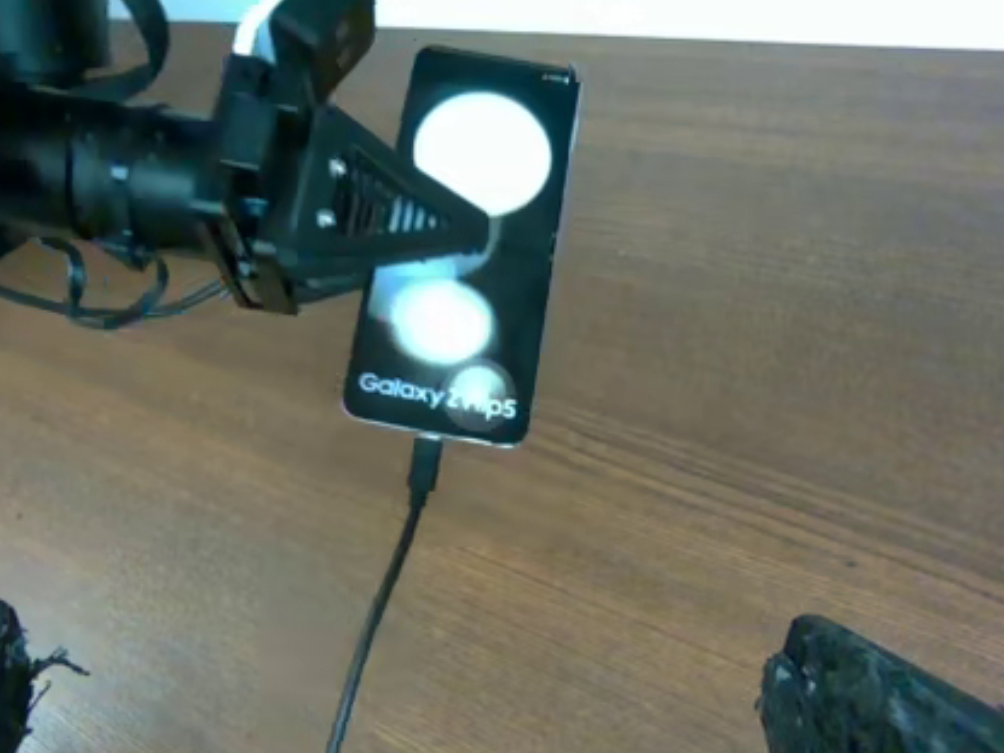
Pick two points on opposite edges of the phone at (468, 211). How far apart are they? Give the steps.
Real size ≈ 15.5 cm
Edges: (432, 432), (493, 59)
Size in pixels = sqrt((493 - 432)^2 + (432 - 59)^2) = 378 px
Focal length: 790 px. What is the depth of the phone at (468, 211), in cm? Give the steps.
Depth = focal length * real size / size in pixels = 790 * 15.5 / 378 = 32.4 cm
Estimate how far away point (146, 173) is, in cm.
28.1
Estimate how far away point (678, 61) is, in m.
0.65
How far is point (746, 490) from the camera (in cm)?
41.1
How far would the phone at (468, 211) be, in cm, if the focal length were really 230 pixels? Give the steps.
Depth = focal length * real size / size in pixels = 230 * 15.5 / 378 = 9.4 cm
